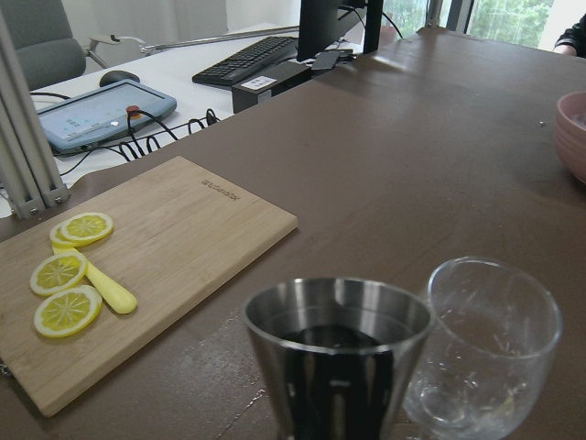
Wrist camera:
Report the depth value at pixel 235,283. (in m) 0.474
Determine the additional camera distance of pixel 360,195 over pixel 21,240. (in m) 0.105
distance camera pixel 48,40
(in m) 1.867
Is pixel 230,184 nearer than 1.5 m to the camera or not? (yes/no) Yes.
